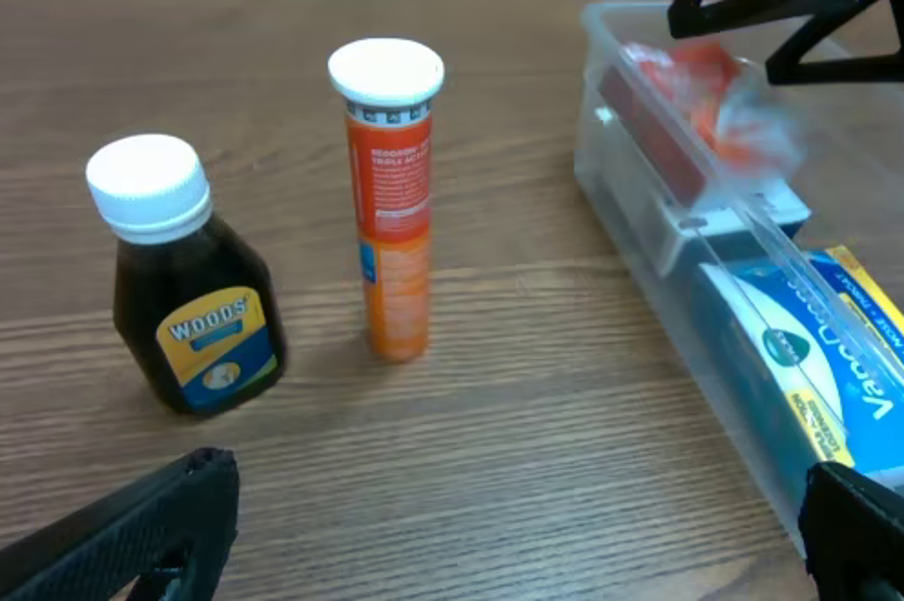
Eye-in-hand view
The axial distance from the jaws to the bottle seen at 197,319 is ten centimetres.
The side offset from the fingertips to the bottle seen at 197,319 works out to eleven centimetres left.
